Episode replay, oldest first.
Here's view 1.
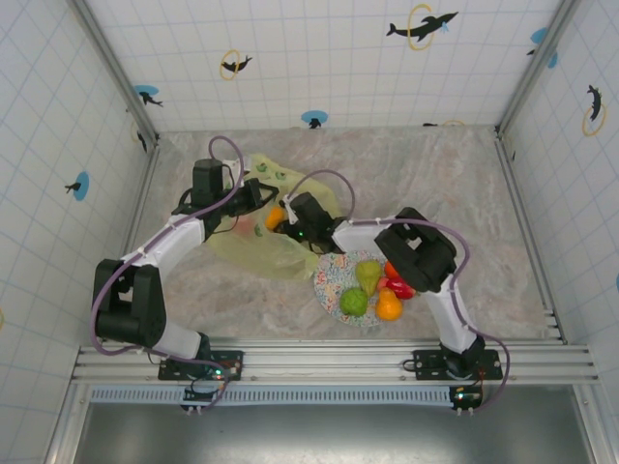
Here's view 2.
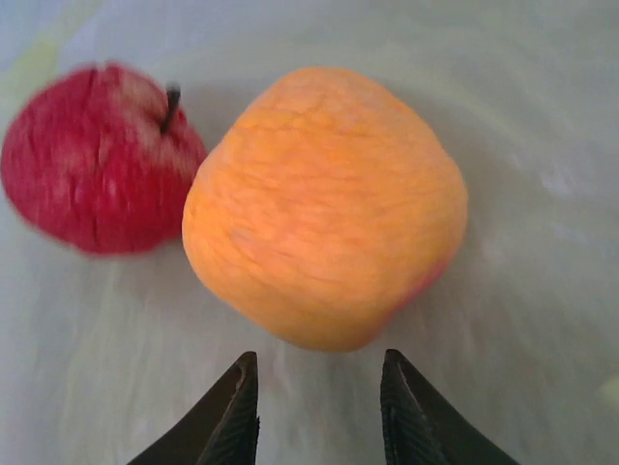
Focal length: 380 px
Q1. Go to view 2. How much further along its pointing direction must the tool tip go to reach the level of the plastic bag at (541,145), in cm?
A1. 4.3 cm

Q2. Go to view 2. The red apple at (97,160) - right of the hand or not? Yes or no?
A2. no

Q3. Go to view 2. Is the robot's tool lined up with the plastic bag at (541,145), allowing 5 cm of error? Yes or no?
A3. no

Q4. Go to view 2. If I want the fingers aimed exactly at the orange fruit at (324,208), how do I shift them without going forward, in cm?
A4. 0.0 cm right, 4.2 cm up

